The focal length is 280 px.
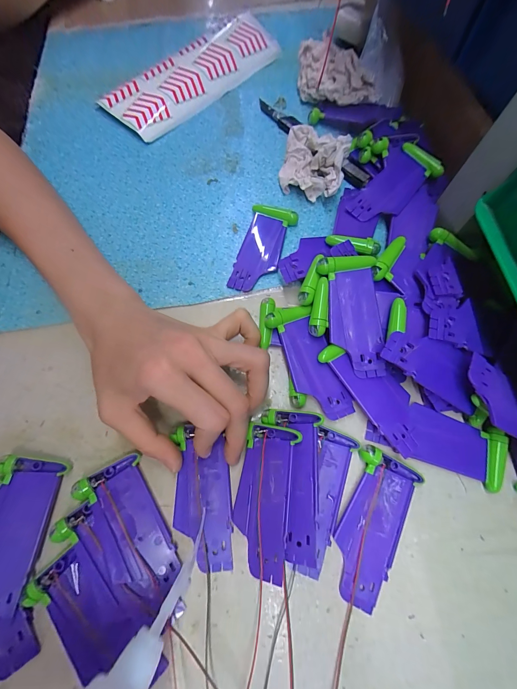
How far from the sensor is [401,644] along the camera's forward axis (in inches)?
6.54

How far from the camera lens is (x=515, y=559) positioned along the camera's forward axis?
0.586 feet

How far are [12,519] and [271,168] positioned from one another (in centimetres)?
36.0

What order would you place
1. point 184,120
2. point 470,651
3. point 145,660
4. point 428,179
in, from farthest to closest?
point 184,120 > point 428,179 > point 470,651 > point 145,660

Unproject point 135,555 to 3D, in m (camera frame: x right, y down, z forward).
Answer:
(-0.077, 0.133, 0.175)

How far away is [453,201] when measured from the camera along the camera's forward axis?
235mm

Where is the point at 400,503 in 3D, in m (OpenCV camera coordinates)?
(0.095, 0.107, 0.187)

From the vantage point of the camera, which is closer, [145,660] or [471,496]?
[145,660]

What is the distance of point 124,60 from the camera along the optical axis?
0.341 metres

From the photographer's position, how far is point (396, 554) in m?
0.180

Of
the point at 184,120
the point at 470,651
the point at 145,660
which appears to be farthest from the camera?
the point at 184,120

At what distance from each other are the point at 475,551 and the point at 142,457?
0.231 meters

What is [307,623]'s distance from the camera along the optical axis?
170mm

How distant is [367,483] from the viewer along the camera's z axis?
18.9 centimetres

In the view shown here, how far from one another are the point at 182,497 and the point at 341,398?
13.1 centimetres

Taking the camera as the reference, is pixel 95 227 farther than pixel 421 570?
Yes

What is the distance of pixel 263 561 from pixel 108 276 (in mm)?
225

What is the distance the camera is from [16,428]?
21.0 centimetres

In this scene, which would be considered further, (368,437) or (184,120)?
(184,120)

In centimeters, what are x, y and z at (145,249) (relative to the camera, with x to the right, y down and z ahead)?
(-10.5, -8.8, 25.9)

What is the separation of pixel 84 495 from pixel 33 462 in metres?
0.048

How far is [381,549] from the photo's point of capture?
17.9 cm

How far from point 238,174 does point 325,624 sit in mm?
370
